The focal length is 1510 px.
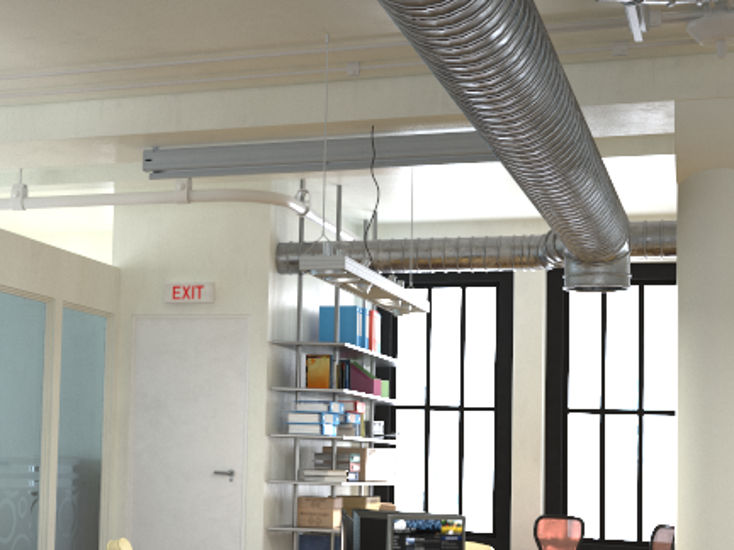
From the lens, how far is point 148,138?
11.9 m

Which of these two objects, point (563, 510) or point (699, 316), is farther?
point (563, 510)

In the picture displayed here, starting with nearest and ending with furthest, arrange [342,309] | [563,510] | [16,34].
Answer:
[16,34] → [342,309] → [563,510]

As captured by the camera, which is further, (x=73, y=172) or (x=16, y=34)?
(x=73, y=172)

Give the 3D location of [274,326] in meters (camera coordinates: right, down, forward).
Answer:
(-0.89, 0.50, 14.93)

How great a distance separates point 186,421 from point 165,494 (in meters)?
0.75

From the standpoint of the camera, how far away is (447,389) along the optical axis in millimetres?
24032

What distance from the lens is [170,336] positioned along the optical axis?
14937 mm

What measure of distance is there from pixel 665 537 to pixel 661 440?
8.96 m

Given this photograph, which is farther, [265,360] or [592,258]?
[265,360]

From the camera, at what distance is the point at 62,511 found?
13762 millimetres

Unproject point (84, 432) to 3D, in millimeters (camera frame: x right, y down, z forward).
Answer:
(-2665, 1507, 14309)

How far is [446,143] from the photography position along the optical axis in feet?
38.5

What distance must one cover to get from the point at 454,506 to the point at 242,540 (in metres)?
9.69

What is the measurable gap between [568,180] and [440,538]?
9.53 feet

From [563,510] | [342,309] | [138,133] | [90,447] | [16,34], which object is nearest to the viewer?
[16,34]

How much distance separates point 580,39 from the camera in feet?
34.5

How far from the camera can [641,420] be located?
58.5 feet

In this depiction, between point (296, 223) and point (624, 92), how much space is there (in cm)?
537

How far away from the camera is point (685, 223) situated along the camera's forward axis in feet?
36.8

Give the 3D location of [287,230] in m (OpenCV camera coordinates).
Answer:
(-0.79, -0.45, 15.46)

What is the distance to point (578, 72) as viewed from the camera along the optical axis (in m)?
11.1

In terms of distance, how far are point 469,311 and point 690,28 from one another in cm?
1456
